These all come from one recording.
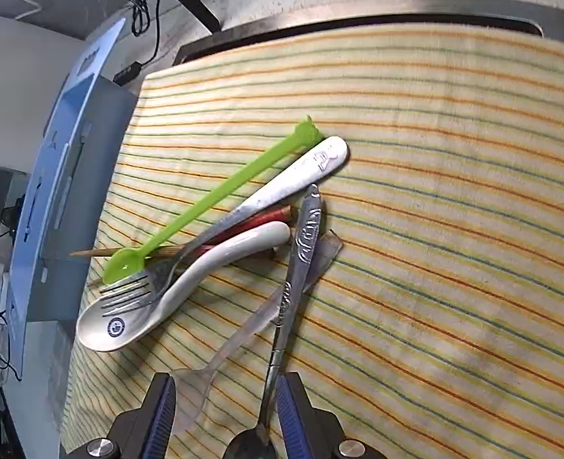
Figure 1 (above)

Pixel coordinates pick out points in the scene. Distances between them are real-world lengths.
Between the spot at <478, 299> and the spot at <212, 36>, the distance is 34 centimetres.
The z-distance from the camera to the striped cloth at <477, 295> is 11 centimetres.
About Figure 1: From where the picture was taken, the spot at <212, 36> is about 32 centimetres away.
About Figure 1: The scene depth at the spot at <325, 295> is 15 centimetres.
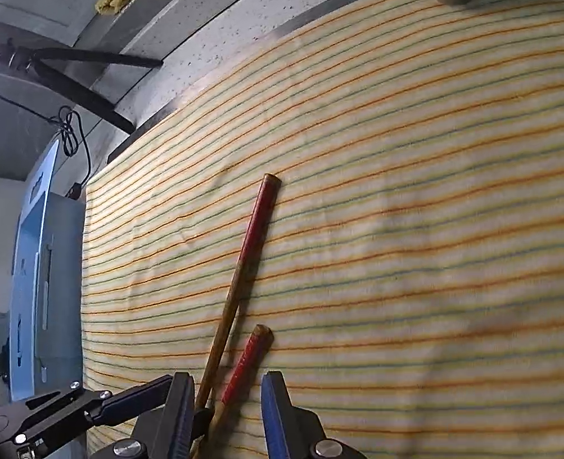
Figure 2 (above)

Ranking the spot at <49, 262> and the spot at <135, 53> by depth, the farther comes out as the spot at <135, 53>.
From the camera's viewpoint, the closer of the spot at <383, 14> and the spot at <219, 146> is the spot at <383, 14>.
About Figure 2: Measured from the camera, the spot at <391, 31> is 17 centimetres away.
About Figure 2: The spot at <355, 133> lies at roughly 17 centimetres from the camera.
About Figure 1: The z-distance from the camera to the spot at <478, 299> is 11 centimetres.
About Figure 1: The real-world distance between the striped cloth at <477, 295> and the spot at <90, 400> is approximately 30 centimetres.
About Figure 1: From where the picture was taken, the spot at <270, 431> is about 14 centimetres away.
